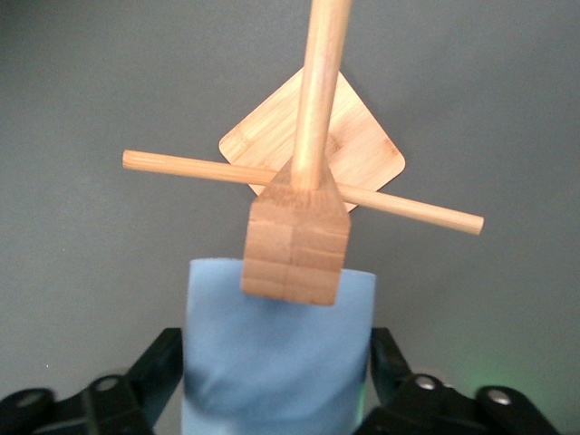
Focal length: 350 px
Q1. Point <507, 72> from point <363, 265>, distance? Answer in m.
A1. About 0.272m

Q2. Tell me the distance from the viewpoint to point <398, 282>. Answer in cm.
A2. About 44.9cm

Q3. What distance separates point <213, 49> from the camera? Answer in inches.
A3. About 15.4in

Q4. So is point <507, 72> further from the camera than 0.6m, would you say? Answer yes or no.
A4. No

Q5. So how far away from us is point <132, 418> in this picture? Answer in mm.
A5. About 86mm

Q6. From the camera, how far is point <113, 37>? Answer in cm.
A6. About 39.3cm

